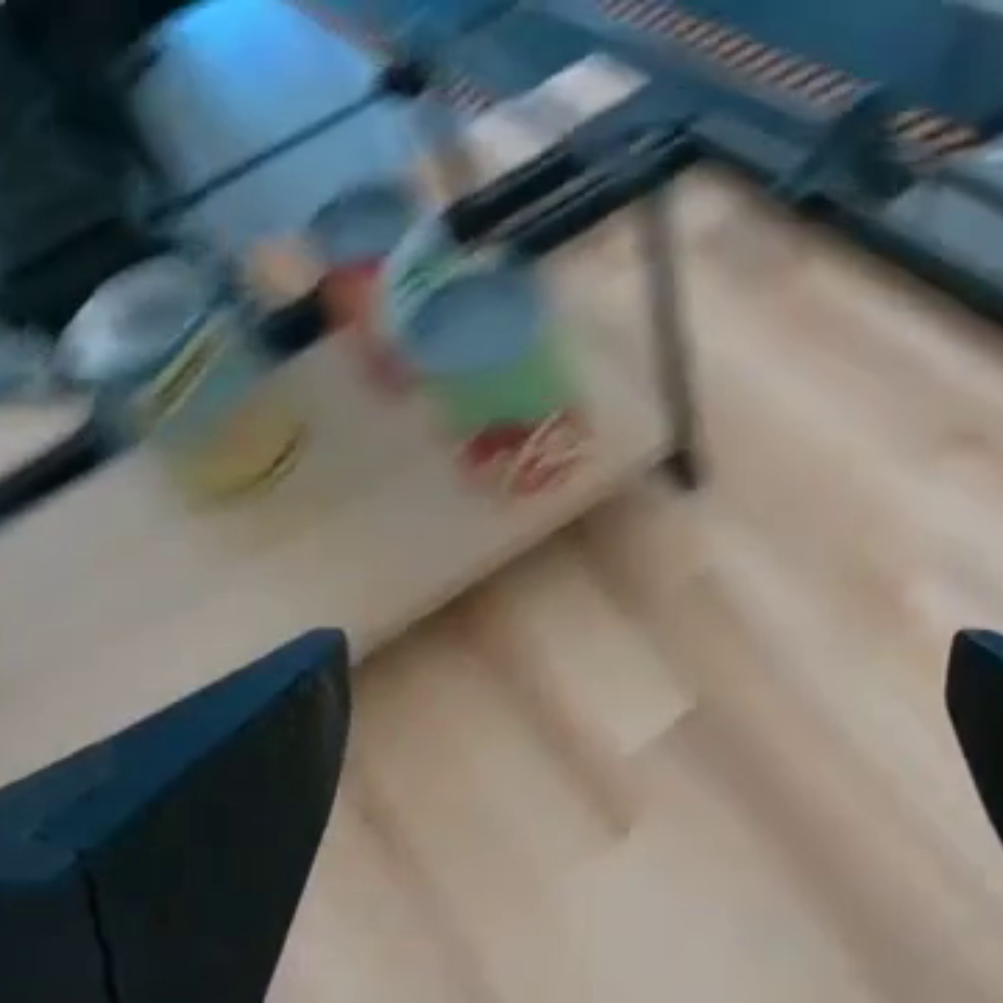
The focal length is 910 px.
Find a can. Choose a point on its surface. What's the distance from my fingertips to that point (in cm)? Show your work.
Where the fingertips would meet: pixel (665, 663), depth ≈ 10.9 cm
Can: pixel (160, 349), depth ≈ 38.6 cm
Ahead = object depth − fingertip depth = 38.6 − 10.9 = 27.7 cm
Right of the fingertips ≈ -19.0 cm
Down from the fingertips ≈ -8.7 cm
Total distance = √(ahead² + right² + down²) = √(27.7² + (-19.0)² + (-8.7)²) = 34.7 cm
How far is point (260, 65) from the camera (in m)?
2.780
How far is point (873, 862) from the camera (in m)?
0.336
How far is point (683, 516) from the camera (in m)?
0.448
